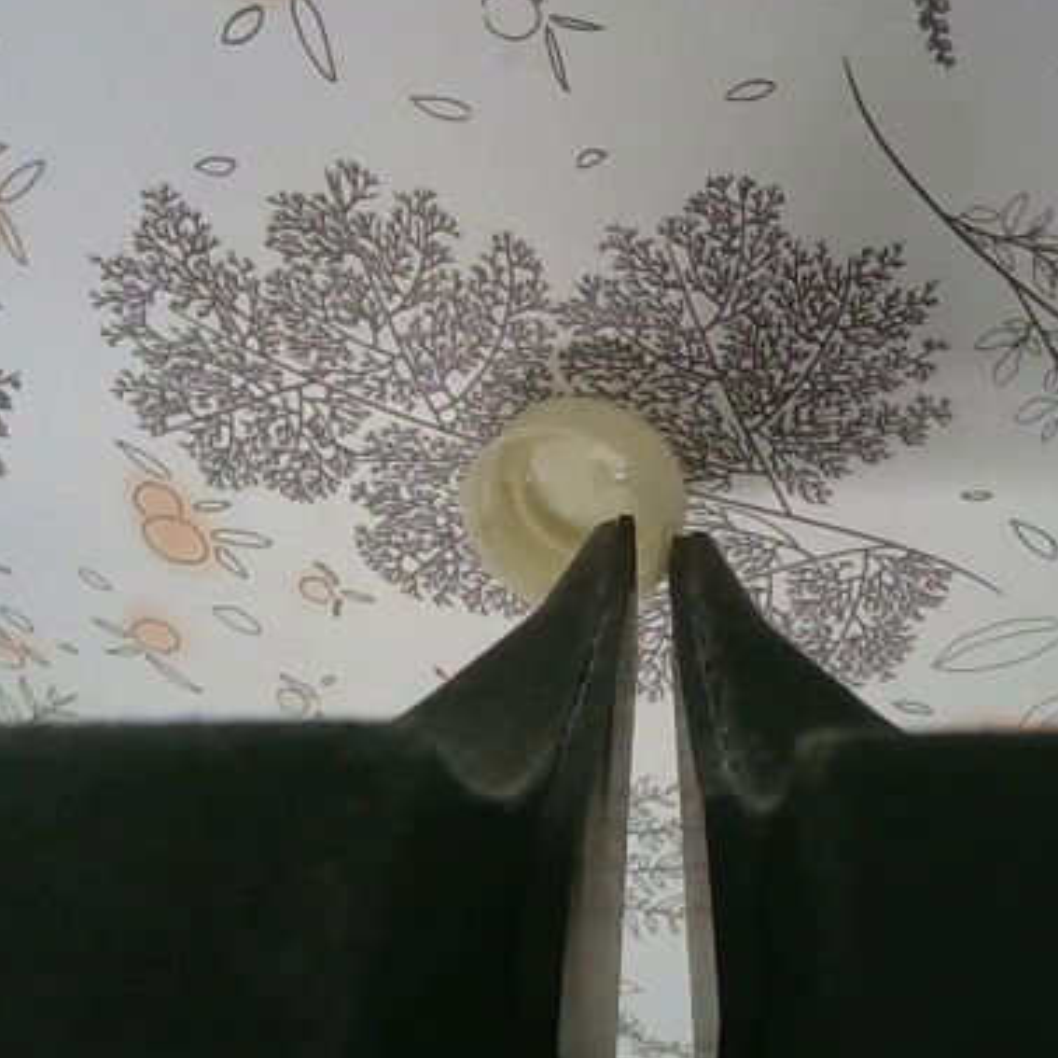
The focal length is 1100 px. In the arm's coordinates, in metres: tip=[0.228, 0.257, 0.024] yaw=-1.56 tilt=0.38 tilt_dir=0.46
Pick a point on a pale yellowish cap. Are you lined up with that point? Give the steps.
Pale yellowish cap: at (572, 496)
Where the gripper would land: (654, 546)
Offset right in the image ≈ -0.012 m
Offset up in the image ≈ 0.002 m
Image right, in the arm's axes = (cos(yaw), sin(yaw)) = (cos(-1.56), sin(-1.56)) = (0.011, -1.000)
Image up, in the arm's axes = (-sin(yaw), cos(yaw)) = (1.000, 0.011)
Move = offset right · image right + offset up · image up = -0.012 · (0.011, -1.000) + 0.002 · (1.000, 0.011) = (0.002, 0.012) m
Goal = tip + move = (0.228, 0.257) + (0.002, 0.012) = (0.230, 0.269) m
Length of the move = √(0.002² + 0.012²) = 0.012 m
Lined up (within 0.02 m)? 0.012 < 0.02, so yes
